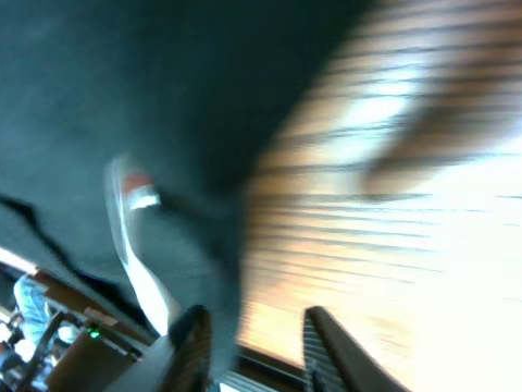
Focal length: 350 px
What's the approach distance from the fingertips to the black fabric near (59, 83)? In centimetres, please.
4.0cm
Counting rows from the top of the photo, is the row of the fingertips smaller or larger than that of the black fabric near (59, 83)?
larger
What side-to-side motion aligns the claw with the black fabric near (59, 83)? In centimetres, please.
6.0cm to the left
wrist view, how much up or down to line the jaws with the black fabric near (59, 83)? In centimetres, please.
5.7cm up
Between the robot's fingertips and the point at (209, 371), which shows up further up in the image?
the robot's fingertips
